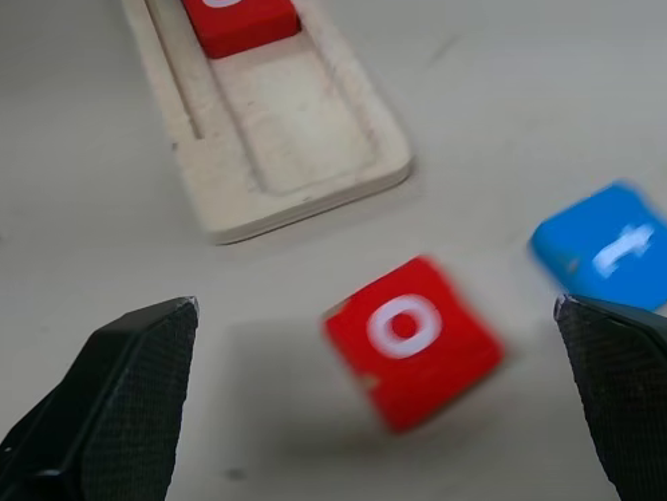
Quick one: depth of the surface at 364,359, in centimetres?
11.3 cm
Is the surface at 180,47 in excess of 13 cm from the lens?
yes
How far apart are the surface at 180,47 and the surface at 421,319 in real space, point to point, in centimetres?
11.7 cm
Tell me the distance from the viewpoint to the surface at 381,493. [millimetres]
104 mm
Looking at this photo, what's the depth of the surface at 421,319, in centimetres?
11.6 cm
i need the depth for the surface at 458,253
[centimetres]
13.3 cm
